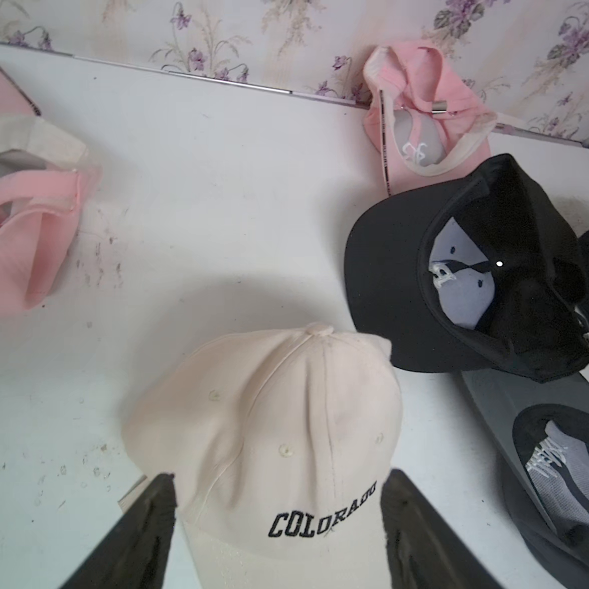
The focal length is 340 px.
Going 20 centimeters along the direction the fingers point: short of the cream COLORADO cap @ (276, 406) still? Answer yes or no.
No.
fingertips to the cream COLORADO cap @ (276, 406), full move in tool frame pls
0.4 centimeters left; 5.8 centimeters down; 9.0 centimeters forward.
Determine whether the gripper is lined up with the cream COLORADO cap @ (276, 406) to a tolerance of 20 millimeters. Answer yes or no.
No.
